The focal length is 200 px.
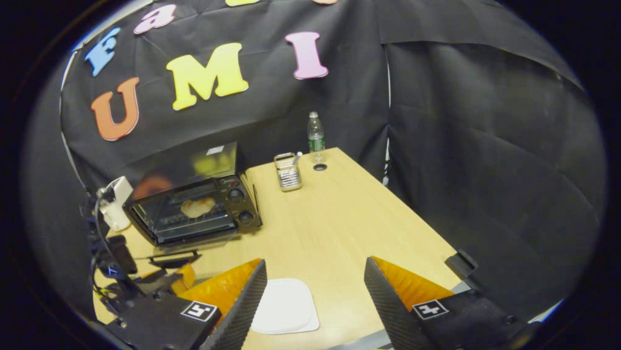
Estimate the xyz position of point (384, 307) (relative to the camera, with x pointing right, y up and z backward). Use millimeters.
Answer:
(44, -87, -83)

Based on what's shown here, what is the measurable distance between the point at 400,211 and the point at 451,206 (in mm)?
568

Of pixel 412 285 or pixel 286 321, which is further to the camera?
pixel 286 321

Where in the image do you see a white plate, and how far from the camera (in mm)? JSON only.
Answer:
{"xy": [285, 307], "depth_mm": 285}

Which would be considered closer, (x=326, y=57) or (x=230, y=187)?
(x=230, y=187)

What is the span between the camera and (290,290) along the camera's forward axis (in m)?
0.322

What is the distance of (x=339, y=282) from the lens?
0.333 metres

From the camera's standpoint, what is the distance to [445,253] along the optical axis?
33.5cm

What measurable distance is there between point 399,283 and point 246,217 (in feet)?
1.414

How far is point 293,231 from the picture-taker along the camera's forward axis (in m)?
0.478

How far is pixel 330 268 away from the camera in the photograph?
1.205 ft

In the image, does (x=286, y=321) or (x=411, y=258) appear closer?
(x=286, y=321)

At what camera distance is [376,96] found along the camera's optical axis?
3.286 feet

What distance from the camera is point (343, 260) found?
1.254ft

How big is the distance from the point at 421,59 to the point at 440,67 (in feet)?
0.409

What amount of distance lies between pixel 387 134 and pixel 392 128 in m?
0.065

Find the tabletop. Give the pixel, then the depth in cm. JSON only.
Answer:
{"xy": [336, 225], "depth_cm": 48.3}

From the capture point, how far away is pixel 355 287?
0.317 meters

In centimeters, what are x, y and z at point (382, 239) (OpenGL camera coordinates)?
(17.1, -17.1, -41.6)
